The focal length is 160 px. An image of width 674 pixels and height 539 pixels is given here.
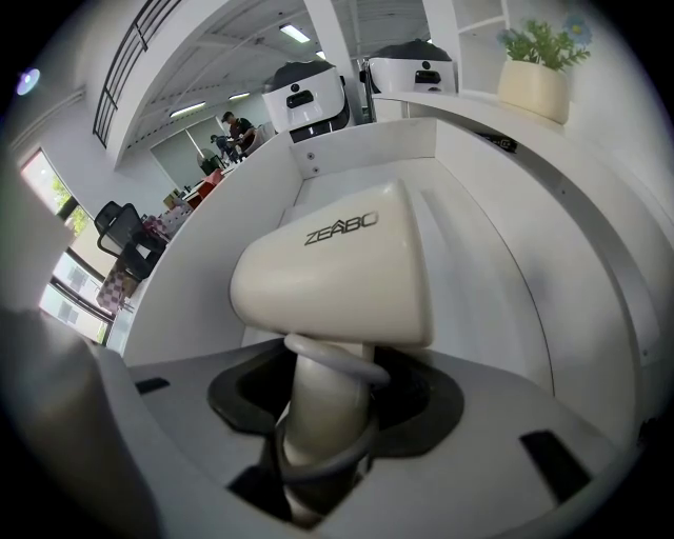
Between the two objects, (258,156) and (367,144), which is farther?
(367,144)

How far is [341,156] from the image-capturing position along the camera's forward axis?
0.929 ft

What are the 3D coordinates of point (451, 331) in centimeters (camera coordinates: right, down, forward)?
(8.6, 5.0, 9.9)

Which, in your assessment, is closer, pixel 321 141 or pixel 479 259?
pixel 479 259

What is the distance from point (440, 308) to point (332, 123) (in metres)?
1.192

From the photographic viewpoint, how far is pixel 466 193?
183 mm

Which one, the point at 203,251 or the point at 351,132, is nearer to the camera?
the point at 203,251

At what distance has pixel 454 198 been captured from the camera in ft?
0.598

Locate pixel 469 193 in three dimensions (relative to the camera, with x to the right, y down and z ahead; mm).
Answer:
(194, -104, 182)

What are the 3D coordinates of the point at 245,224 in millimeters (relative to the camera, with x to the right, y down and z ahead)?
(-99, -43, 157)

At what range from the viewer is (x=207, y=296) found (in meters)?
0.107

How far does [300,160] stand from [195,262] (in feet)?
0.954

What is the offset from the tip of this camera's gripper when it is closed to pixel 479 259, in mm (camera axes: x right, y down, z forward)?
(147, -58, 18)

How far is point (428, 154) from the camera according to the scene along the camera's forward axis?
10.24 inches

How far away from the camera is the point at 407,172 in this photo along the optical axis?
0.247 meters

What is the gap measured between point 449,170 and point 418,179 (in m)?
0.073

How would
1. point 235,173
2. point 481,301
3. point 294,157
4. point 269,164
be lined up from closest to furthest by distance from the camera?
point 481,301
point 235,173
point 269,164
point 294,157

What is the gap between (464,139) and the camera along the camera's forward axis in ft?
0.497

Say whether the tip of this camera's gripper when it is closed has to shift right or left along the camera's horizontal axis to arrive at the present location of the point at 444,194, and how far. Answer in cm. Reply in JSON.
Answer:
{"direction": "right", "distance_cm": 16.2}

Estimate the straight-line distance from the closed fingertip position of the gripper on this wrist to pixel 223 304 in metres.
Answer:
0.095

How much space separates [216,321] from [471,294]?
0.215 metres

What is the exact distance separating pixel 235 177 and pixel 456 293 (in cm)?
24.2

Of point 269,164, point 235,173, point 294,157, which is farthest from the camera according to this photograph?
point 294,157

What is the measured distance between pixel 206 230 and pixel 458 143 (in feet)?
1.106

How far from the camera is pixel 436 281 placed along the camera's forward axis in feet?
0.407

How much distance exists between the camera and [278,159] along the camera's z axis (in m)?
0.228
